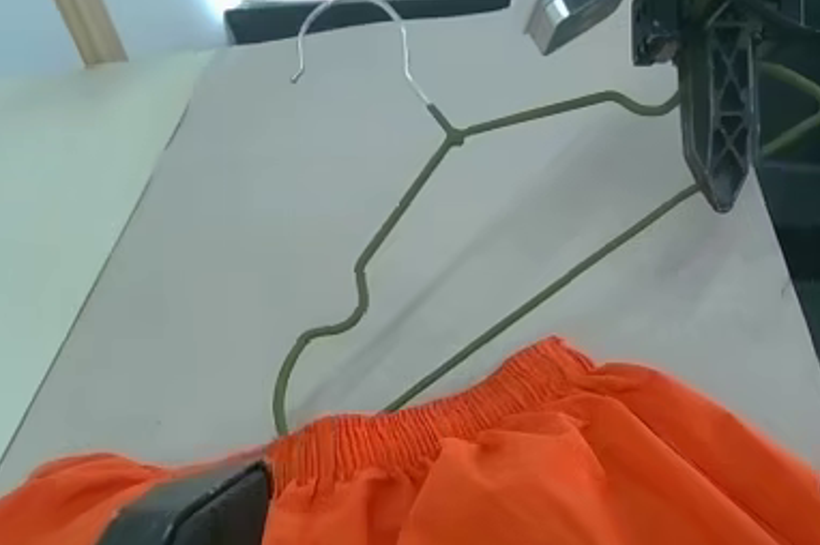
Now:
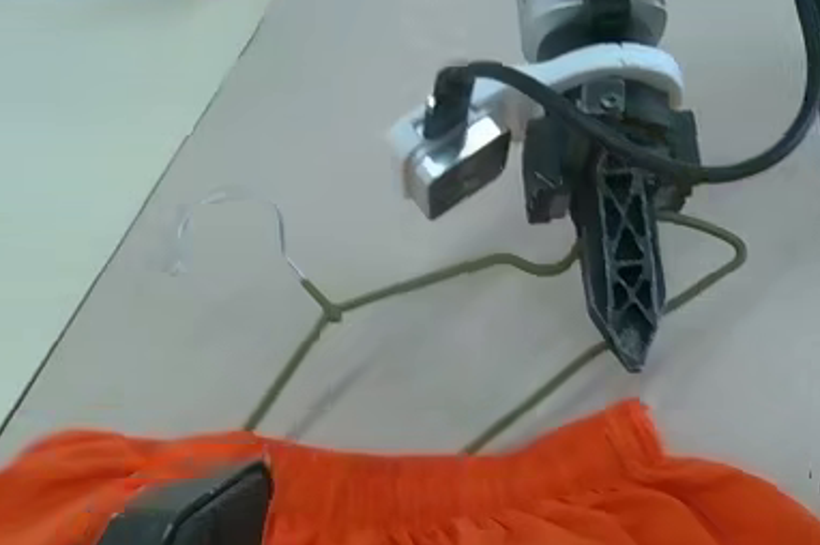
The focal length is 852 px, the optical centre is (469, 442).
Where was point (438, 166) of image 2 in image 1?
moved
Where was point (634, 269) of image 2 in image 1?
moved
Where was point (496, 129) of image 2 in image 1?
moved
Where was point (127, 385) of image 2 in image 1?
hidden
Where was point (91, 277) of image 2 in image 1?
[29, 380]
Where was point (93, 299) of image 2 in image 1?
[33, 402]
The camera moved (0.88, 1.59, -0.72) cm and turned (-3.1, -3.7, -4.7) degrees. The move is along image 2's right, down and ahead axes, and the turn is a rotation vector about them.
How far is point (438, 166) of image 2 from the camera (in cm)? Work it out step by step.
Same point in image 1: it moved, so can't triangulate
Estimated depth ≈ 32.9 cm
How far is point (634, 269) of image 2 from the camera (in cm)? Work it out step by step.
Same point in image 1: it moved, so can't triangulate
Estimated depth ≈ 33.6 cm
